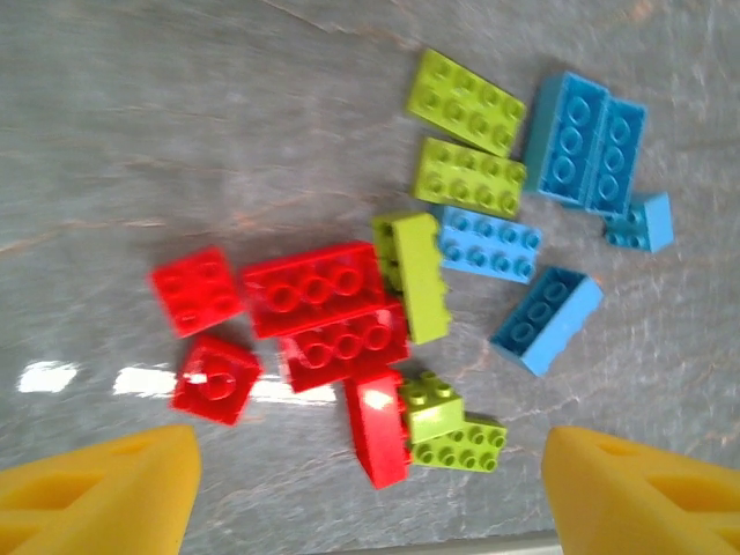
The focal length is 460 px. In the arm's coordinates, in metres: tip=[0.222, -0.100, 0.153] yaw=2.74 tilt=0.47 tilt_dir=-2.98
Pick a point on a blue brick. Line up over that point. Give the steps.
Blue brick: at (563, 297)
Where the gripper would land: (263, 302)
Error right in the image ≈ 0.171 m
Error up in the image ≈ -0.016 m
Image right, in the arm's axes = (cos(yaw), sin(yaw)) = (cos(2.74), sin(2.74)) = (-0.920, 0.391)
Image up, in the arm's axes = (-sin(yaw), cos(yaw)) = (-0.391, -0.920)
Move = error right × image right + error up × image up = 0.171 × (-0.920, 0.391) + (-0.016) × (-0.391, -0.920) = (-0.151, 0.082) m
Target = tip + move = (0.222, -0.100) + (-0.151, 0.082) = (0.071, -0.018) m
Distance to move = √((-0.151)² + 0.082²) = 0.172 m
Already lined up (within 0.02 m)? 0.172 ≥ 0.02, so no
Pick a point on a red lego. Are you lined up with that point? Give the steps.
Red lego: at (197, 291)
Where the gripper would land: (263, 302)
Error right in the image ≈ -0.028 m
Error up in the image ≈ 0.008 m
Image right, in the arm's axes = (cos(yaw), sin(yaw)) = (cos(2.74), sin(2.74)) = (-0.920, 0.391)
Image up, in the arm's axes = (-sin(yaw), cos(yaw)) = (-0.391, -0.920)
Move = error right × image right + error up × image up = -0.028 × (-0.920, 0.391) + 0.008 × (-0.391, -0.920) = (0.023, -0.018) m
Target = tip + move = (0.222, -0.100) + (0.023, -0.018) = (0.245, -0.118) m
Distance to move = √(0.023² + (-0.018)²) = 0.029 m
Lined up (within 0.02 m)? 0.029 ≥ 0.02, so no
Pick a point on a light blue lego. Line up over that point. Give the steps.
Light blue lego: at (645, 228)
Where the gripper would land: (263, 302)
Error right in the image ≈ 0.225 m
Error up in the image ≈ 0.023 m
Image right, in the arm's axes = (cos(yaw), sin(yaw)) = (cos(2.74), sin(2.74)) = (-0.920, 0.391)
Image up, in the arm's axes = (-sin(yaw), cos(yaw)) = (-0.391, -0.920)
Move = error right × image right + error up × image up = 0.225 × (-0.920, 0.391) + 0.023 × (-0.391, -0.920) = (-0.216, 0.067) m
Target = tip + move = (0.222, -0.100) + (-0.216, 0.067) = (0.006, -0.033) m
Distance to move = √((-0.216)² + 0.067²) = 0.226 m
Already lined up (within 0.02 m)? 0.226 ≥ 0.02, so no
